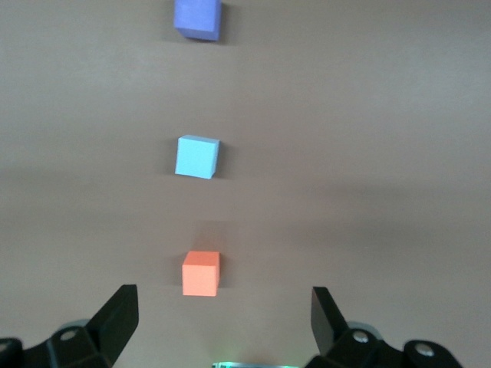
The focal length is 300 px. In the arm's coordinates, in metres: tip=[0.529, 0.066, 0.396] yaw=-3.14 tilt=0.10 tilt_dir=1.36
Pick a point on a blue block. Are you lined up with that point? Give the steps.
Blue block: pixel (197, 156)
Going straight down, the gripper lands at: (244, 170)
Gap right in the image ≈ -0.075 m
Gap up in the image ≈ 0.035 m
Image right, in the arm's axes = (cos(yaw), sin(yaw)) = (cos(-3.14), sin(-3.14)) = (-1.000, -0.002)
Image up, in the arm's axes = (-sin(yaw), cos(yaw)) = (0.002, -1.000)
Move = gap right × image right + gap up × image up = -0.075 × (-1.000, -0.002) + 0.035 × (0.002, -1.000) = (0.075, -0.035) m
Target = tip + move = (0.529, 0.066) + (0.075, -0.035) = (0.604, 0.031) m
Distance to move = √(0.075² + (-0.035)²) = 0.083 m
Lined up (within 0.02 m)? 0.083 ≥ 0.02, so no
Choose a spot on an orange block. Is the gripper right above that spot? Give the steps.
Orange block: pixel (201, 273)
Going straight down, the gripper lands at: (244, 170)
Gap right in the image ≈ -0.080 m
Gap up in the image ≈ -0.180 m
Image right, in the arm's axes = (cos(yaw), sin(yaw)) = (cos(-3.14), sin(-3.14)) = (-1.000, -0.002)
Image up, in the arm's axes = (-sin(yaw), cos(yaw)) = (0.002, -1.000)
Move = gap right × image right + gap up × image up = -0.080 × (-1.000, -0.002) + (-0.180) × (0.002, -1.000) = (0.080, 0.180) m
Target = tip + move = (0.529, 0.066) + (0.080, 0.180) = (0.609, 0.246) m
Distance to move = √(0.080² + 0.180²) = 0.197 m
Lined up (within 0.02 m)? 0.197 ≥ 0.02, so no
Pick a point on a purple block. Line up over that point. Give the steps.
Purple block: pixel (197, 18)
Going straight down, the gripper lands at: (244, 170)
Gap right in the image ≈ -0.065 m
Gap up in the image ≈ 0.242 m
Image right, in the arm's axes = (cos(yaw), sin(yaw)) = (cos(-3.14), sin(-3.14)) = (-1.000, -0.002)
Image up, in the arm's axes = (-sin(yaw), cos(yaw)) = (0.002, -1.000)
Move = gap right × image right + gap up × image up = -0.065 × (-1.000, -0.002) + 0.242 × (0.002, -1.000) = (0.065, -0.242) m
Target = tip + move = (0.529, 0.066) + (0.065, -0.242) = (0.594, -0.176) m
Distance to move = √(0.065² + (-0.242)²) = 0.251 m
Lined up before the move (within 0.02 m)? 0.251 ≥ 0.02, so no
